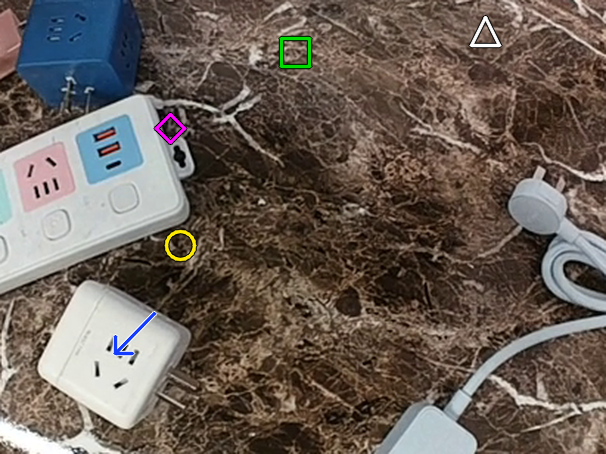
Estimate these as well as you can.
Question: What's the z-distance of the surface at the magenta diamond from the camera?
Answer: 30.6 cm

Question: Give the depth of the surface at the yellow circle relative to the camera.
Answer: 29.2 cm

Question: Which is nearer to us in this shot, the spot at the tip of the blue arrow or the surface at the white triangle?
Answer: the spot at the tip of the blue arrow

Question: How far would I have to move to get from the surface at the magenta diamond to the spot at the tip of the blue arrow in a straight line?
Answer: 14.8 cm

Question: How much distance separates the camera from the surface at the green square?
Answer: 32.5 cm

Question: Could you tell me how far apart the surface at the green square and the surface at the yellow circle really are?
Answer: 14.8 cm

